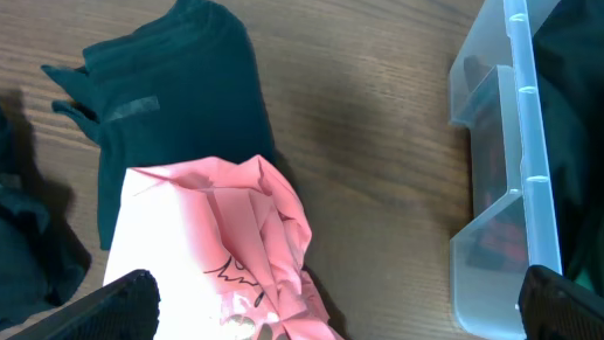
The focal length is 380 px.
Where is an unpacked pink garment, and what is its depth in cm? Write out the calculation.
Position in the image: (213, 229)
Edge pixels: (107, 262), (302, 259)
Apparent size = √((302 − 107)² + (262 − 259)²) = 195 px
Actual size ≈ 11.5 cm
Depth = focal length × actual size ÷ apparent size = 380 × 11.5 ÷ 195 = 22.4 cm
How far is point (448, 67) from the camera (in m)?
0.368
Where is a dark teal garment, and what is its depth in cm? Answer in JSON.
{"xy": [162, 88], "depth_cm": 28.4}
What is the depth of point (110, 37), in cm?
33.1
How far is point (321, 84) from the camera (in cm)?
34.0
